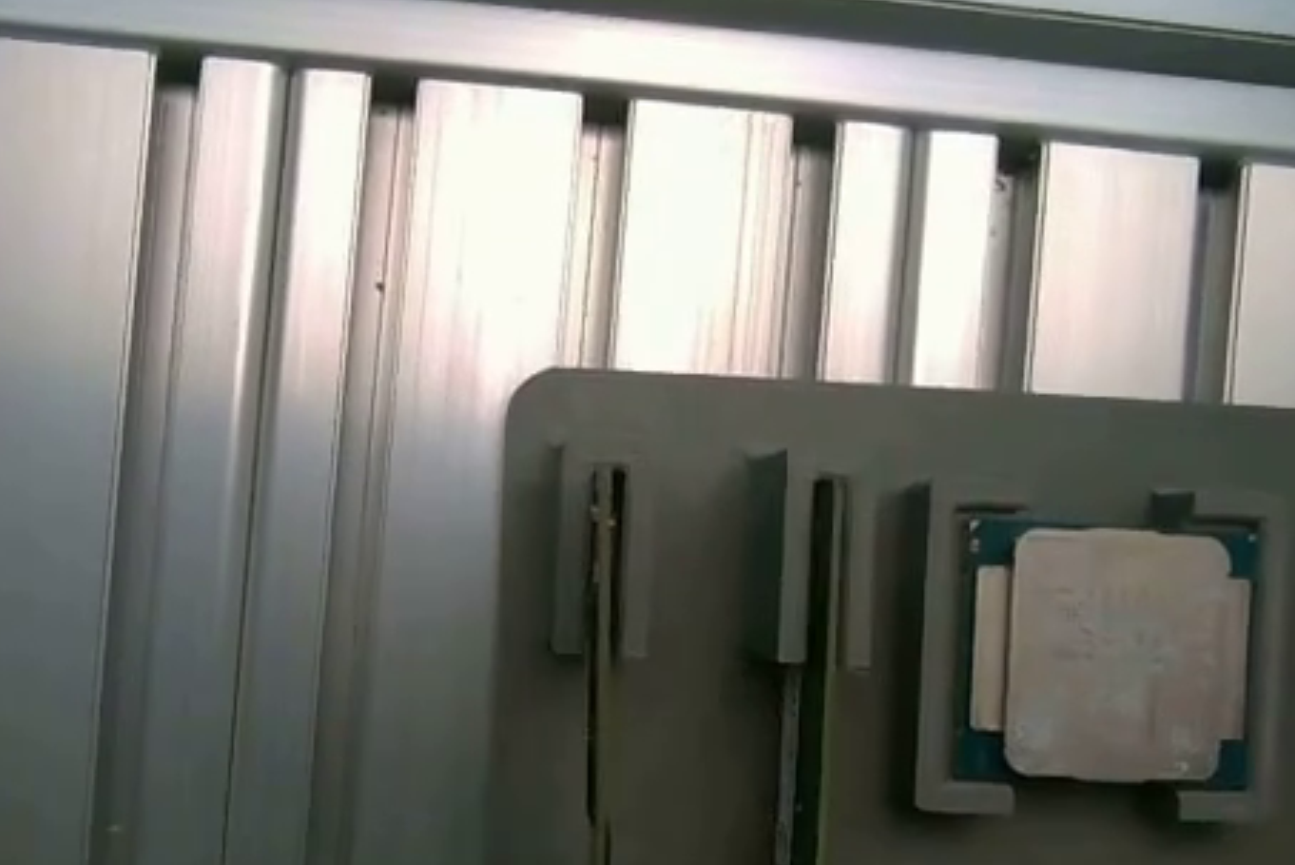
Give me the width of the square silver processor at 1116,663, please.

48 mm

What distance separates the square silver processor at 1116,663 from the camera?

192 mm

